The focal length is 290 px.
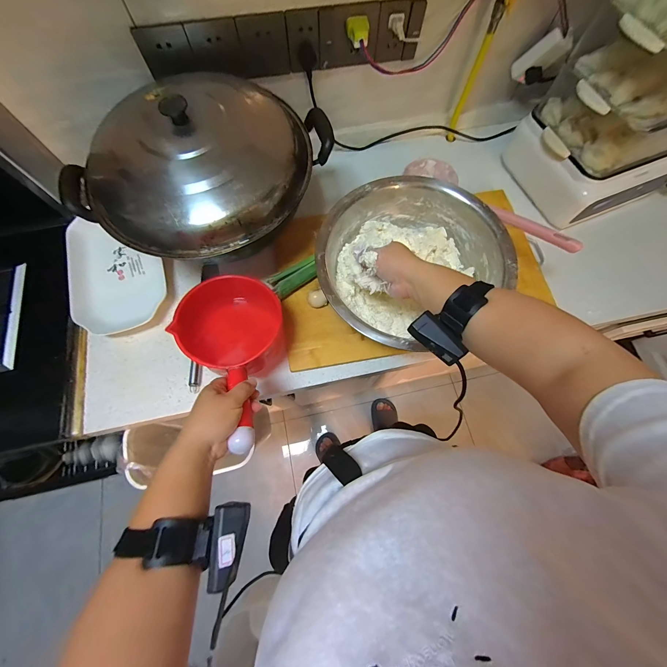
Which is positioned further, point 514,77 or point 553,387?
point 514,77

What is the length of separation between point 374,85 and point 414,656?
3.100ft

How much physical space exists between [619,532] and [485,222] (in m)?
0.51

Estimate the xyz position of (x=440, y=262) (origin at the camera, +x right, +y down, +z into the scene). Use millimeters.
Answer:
(214, -143, 575)

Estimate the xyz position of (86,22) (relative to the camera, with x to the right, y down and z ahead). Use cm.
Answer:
(-49.6, -62.6, 57.8)

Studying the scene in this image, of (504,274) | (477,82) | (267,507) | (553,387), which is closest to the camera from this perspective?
(553,387)

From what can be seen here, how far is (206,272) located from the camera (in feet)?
2.06

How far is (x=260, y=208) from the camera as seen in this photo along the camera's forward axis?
1.599 ft

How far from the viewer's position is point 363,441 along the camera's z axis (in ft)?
1.36

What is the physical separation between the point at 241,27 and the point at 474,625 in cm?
81.6

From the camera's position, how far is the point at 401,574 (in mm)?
197

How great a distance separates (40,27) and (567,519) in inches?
41.10

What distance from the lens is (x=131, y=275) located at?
62.5 centimetres

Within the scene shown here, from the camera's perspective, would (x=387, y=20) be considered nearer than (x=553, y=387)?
No

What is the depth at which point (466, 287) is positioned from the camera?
13.62 inches

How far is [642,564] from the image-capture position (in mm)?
145

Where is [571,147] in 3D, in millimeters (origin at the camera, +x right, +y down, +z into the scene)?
(491, -385, 594)

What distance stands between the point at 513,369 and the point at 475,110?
74.1 centimetres

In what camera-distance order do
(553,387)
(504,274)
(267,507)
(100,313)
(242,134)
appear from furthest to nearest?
(267,507) → (100,313) → (504,274) → (242,134) → (553,387)

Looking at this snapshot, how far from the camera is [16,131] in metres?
0.55

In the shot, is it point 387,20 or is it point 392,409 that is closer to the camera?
point 387,20

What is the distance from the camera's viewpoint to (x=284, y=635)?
0.19 m

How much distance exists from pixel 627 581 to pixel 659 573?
0.01 metres
